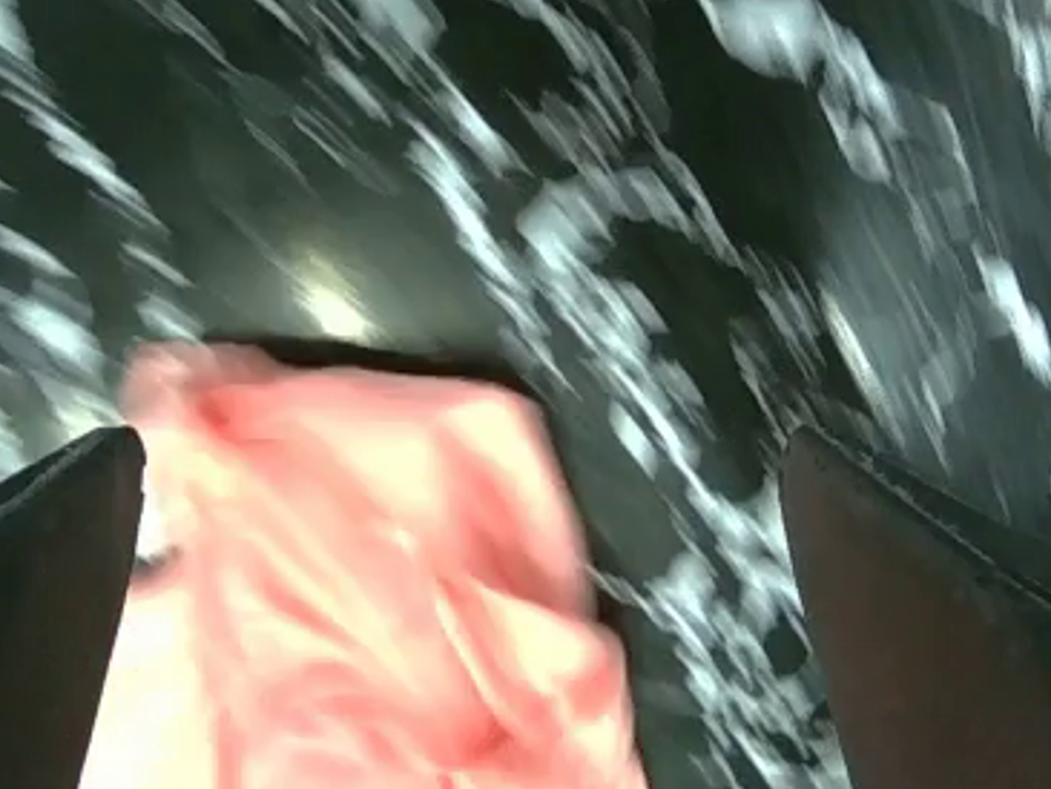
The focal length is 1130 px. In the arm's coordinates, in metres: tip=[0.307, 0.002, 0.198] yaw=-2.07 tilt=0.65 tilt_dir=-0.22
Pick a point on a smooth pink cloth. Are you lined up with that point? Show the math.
Smooth pink cloth: pixel (366, 776)
Where the gripper would land if lowered vertically: (600, 224)
Error right in the image ≈ -0.075 m
Error up in the image ≈ -0.189 m
Image right, in the arm's axes = (cos(yaw), sin(yaw)) = (cos(-2.07), sin(-2.07)) = (-0.479, -0.878)
Image up, in the arm's axes = (-sin(yaw), cos(yaw)) = (0.878, -0.479)
Move = error right × image right + error up × image up = -0.075 × (-0.479, -0.878) + (-0.189) × (0.878, -0.479) = (-0.130, 0.156) m
New position = tip + move = (0.307, 0.002) + (-0.130, 0.156) = (0.177, 0.158) m
Length of the move = √((-0.130)² + 0.156²) = 0.203 m
Lined up (within 0.02 m)? 0.203 ≥ 0.02, so no
